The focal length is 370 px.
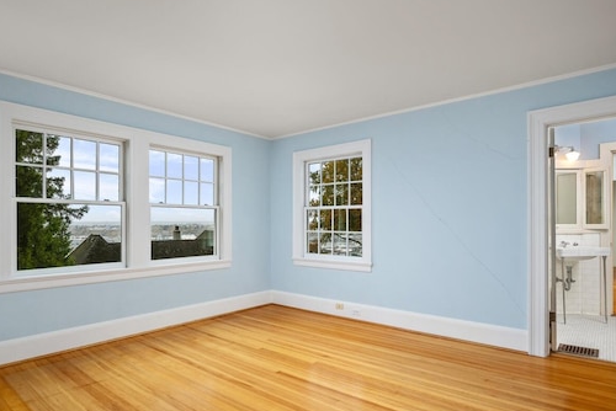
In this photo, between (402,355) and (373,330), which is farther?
(373,330)

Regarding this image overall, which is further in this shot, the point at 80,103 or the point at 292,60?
the point at 80,103

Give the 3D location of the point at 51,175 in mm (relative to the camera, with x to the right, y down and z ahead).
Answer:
(-2526, -291, 3607)

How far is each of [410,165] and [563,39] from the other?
191cm

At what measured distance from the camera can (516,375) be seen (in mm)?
2994

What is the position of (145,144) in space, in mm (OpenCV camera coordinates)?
(-1892, -704, 4310)

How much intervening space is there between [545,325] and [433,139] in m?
2.19

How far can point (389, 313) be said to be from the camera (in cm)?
447

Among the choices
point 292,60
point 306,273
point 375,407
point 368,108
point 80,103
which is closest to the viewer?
point 375,407

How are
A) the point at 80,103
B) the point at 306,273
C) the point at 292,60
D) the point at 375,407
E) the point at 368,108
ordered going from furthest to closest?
the point at 306,273 > the point at 368,108 > the point at 80,103 > the point at 292,60 > the point at 375,407

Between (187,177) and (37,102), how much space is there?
1.80 metres

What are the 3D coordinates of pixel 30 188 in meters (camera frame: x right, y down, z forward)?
(-2.64, -0.15, 3.47)

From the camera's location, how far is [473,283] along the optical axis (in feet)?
12.7

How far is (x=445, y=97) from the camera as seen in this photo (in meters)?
4.07

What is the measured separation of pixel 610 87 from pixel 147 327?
5.16 meters

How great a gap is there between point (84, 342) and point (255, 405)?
2.24 metres

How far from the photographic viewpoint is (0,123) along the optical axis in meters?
3.26

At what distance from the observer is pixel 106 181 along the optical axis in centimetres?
405

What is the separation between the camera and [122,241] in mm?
4138

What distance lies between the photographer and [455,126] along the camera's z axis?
410 centimetres

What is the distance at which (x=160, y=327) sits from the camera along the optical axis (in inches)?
170

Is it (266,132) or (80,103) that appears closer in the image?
(80,103)

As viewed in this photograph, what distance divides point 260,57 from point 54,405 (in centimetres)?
299
